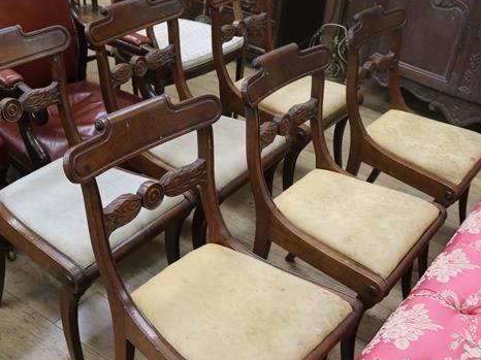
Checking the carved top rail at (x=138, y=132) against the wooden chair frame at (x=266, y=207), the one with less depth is the carved top rail.
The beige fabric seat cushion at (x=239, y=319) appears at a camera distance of 2.03m.
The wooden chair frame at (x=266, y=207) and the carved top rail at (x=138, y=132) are 0.55m apart.
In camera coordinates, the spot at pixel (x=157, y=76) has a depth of 2.93m.
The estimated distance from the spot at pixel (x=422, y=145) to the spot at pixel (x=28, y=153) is 1.31m.
